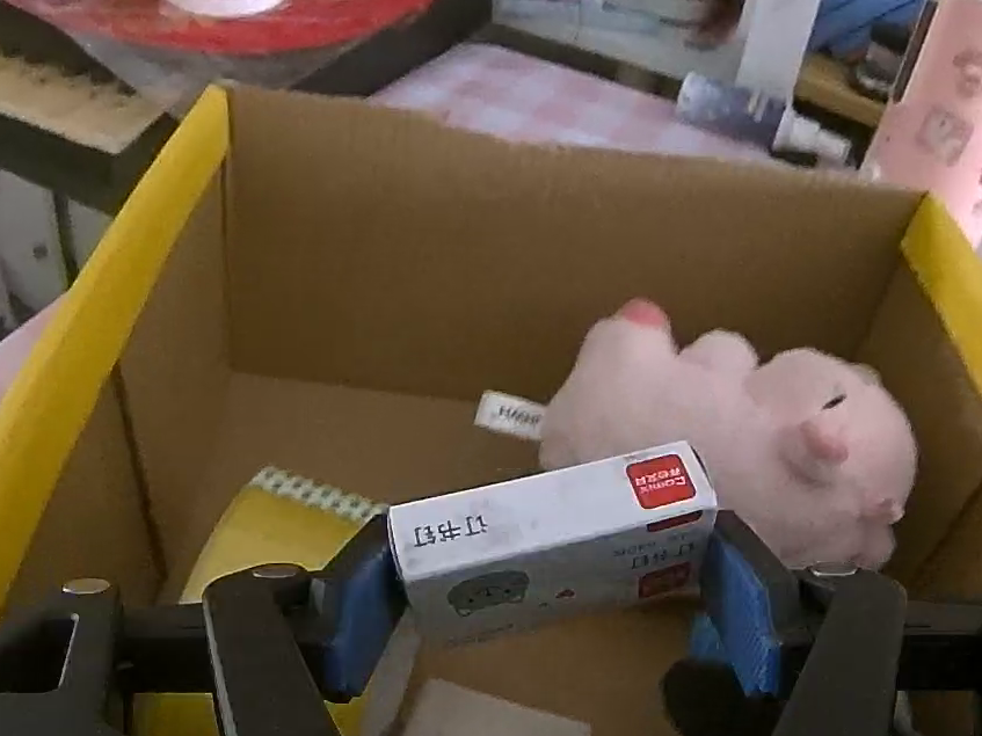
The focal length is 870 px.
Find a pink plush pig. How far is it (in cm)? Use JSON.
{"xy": [805, 445], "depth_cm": 21.1}
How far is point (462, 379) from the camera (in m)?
0.311
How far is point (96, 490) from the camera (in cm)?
17.2
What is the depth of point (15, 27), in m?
0.456
